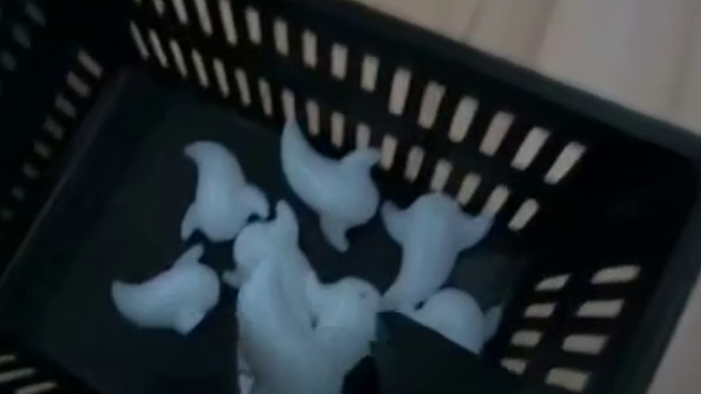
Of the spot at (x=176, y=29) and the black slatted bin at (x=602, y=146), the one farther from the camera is the spot at (x=176, y=29).
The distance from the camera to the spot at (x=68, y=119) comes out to 15.4 centimetres.
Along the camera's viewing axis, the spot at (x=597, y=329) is 10.4 centimetres out.
